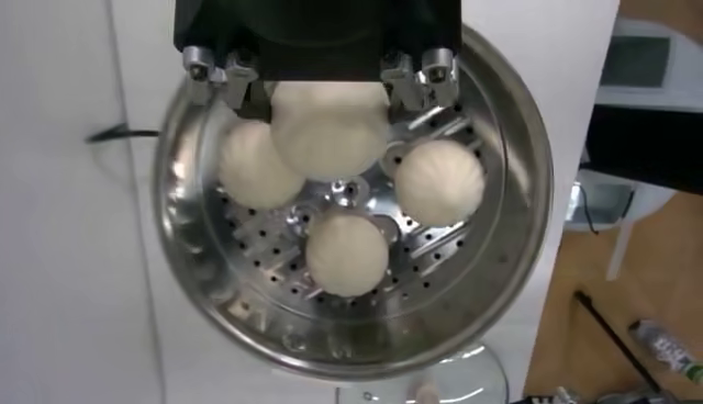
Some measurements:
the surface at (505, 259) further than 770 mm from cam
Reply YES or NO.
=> NO.
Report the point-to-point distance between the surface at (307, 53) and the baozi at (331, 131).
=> 77 mm.
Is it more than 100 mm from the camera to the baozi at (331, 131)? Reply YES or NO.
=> YES.
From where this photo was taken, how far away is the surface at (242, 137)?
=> 281 mm.
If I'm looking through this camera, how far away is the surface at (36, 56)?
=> 425 mm.
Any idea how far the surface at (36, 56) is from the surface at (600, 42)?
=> 677 mm.
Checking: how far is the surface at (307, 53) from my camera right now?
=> 149 mm.
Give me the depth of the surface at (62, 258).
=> 510 mm.
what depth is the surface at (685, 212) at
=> 1296 mm.
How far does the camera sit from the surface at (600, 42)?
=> 431 mm.
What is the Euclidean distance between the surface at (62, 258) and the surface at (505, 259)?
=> 582 mm.
